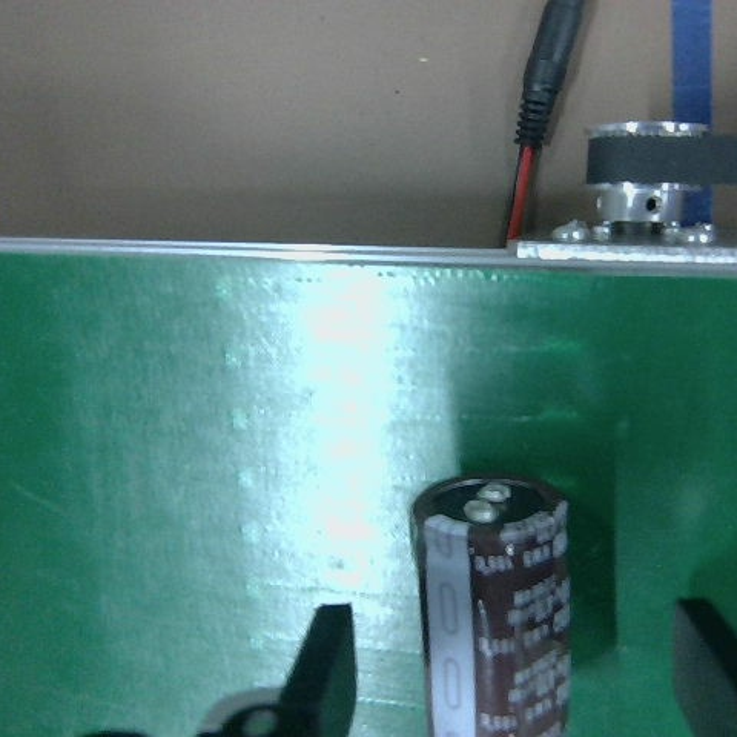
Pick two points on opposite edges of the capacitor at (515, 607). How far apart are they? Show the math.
Actual span ≈ 3.0 cm
Edges: (421, 607), (570, 607)
Span in the image = 570 − 421 = 149 px
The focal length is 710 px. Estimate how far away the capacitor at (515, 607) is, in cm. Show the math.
Distance = focal length × actual span ÷ span in the image = 710 × 3.0 ÷ 149 = 14.3 cm
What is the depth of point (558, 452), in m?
0.15
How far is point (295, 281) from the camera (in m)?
0.16
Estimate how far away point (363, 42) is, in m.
0.21
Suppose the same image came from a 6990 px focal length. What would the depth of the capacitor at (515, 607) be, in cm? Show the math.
Distance = focal length × actual span ÷ span in the image = 6990 × 3.0 ÷ 149 = 140.7 cm
